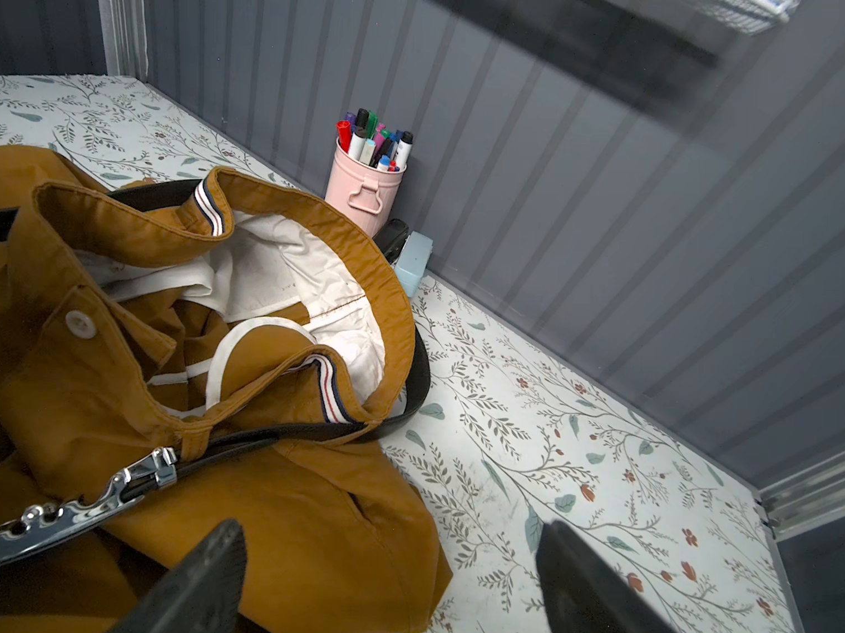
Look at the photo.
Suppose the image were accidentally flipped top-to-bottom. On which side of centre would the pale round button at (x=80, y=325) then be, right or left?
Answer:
left
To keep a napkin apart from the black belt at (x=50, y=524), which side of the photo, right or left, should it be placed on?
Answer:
right
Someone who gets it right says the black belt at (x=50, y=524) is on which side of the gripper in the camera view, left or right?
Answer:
left
